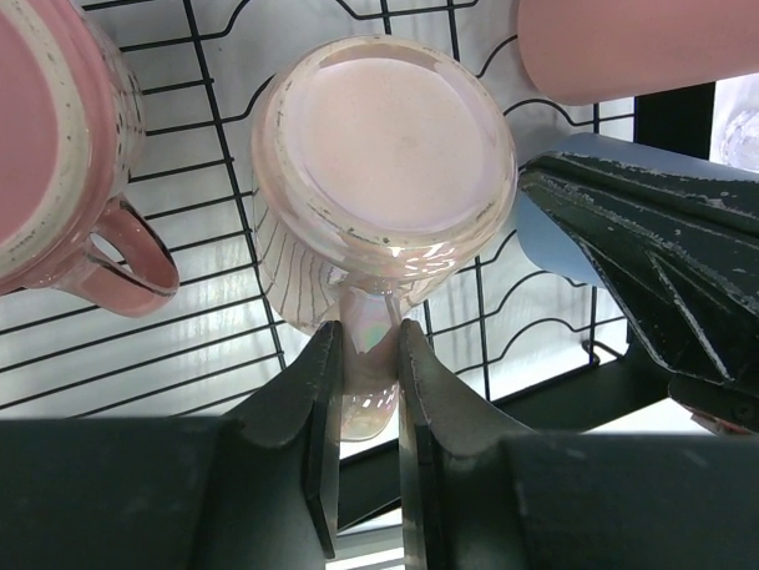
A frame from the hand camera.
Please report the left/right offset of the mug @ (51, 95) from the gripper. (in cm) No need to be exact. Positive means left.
7
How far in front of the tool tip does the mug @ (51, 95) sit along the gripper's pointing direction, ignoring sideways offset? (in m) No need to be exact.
0.01
